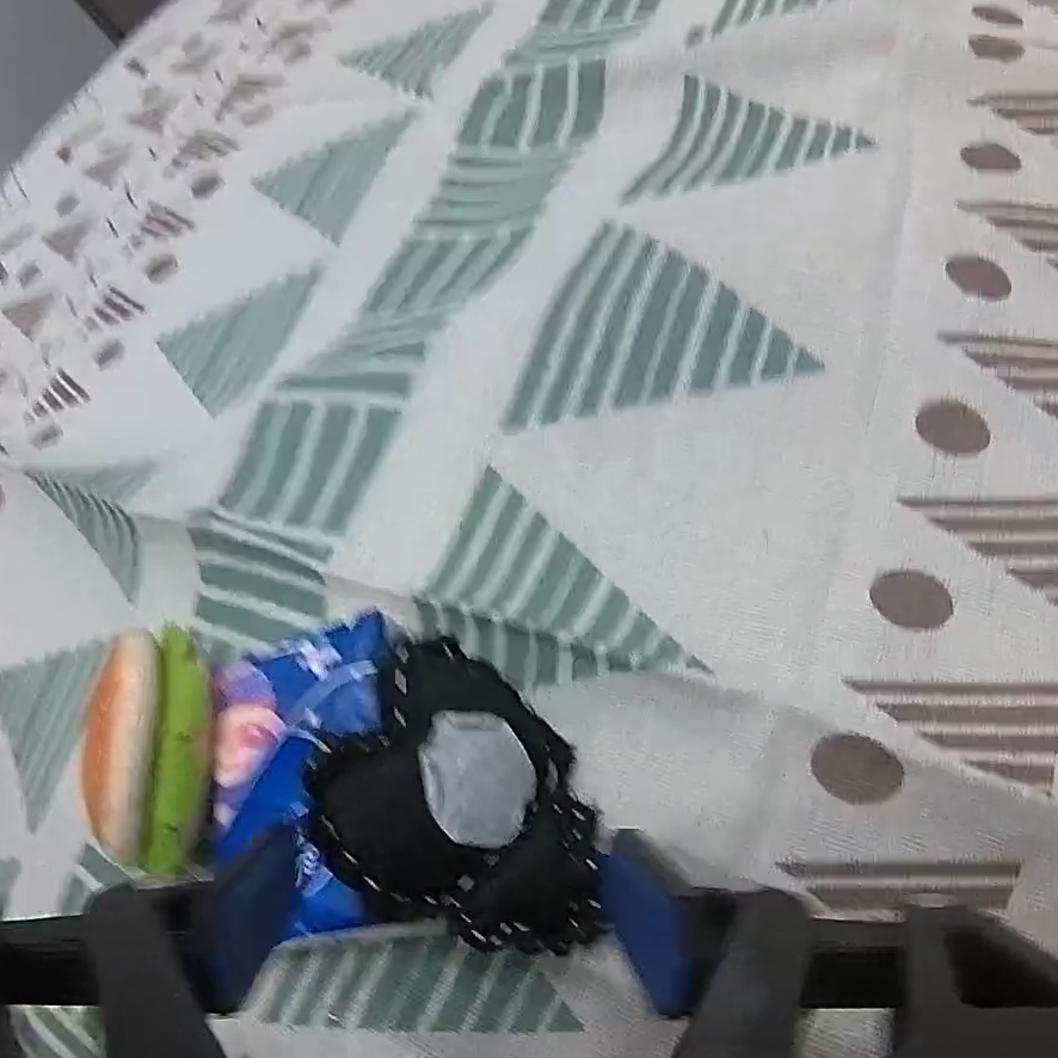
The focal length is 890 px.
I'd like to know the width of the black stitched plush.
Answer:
5.7 cm
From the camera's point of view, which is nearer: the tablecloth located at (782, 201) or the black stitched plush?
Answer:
the black stitched plush
